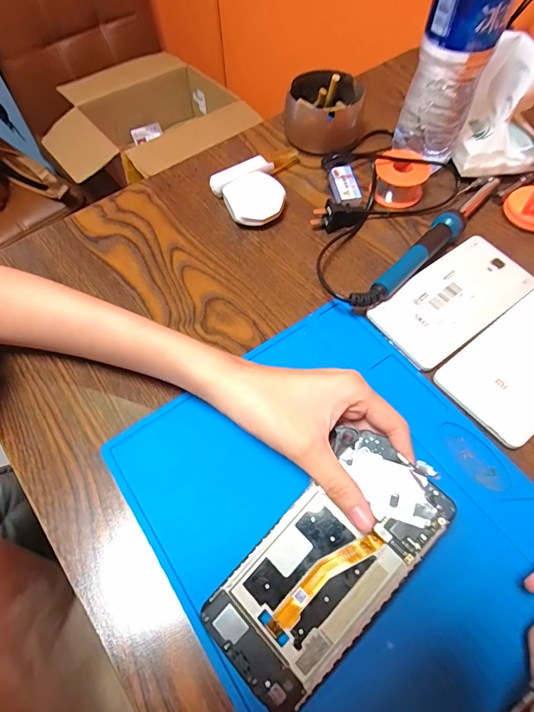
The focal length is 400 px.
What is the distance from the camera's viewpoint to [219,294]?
14.03 inches

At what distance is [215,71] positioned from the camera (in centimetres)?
118.3

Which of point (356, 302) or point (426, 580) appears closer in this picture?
point (426, 580)

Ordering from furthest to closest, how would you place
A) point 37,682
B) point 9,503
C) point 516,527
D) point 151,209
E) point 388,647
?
point 9,503 > point 151,209 > point 37,682 > point 516,527 > point 388,647

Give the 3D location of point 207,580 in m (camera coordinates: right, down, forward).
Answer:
(-0.036, 0.136, 0.241)

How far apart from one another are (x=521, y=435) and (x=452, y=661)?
0.150 metres

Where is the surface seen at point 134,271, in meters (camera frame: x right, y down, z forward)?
(-0.126, -0.080, 0.376)

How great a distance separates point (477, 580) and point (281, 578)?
0.120m

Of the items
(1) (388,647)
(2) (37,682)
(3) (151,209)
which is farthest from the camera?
(3) (151,209)

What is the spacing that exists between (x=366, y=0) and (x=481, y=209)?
1.254m

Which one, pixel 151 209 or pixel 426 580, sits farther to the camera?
pixel 151 209

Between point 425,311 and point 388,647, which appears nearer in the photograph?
point 388,647

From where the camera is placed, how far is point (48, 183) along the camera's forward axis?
0.900 metres

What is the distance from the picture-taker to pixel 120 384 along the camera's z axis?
0.315 meters

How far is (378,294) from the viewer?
1.067 feet

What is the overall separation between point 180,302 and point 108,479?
157 mm

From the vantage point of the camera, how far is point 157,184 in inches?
17.03

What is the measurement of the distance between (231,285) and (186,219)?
0.102 m

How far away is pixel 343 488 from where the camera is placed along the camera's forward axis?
0.743ft

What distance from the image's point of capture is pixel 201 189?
427 millimetres

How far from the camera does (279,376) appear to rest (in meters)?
0.254

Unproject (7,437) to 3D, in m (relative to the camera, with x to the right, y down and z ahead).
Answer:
(-0.192, 0.060, 0.293)

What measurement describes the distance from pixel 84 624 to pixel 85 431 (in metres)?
0.187
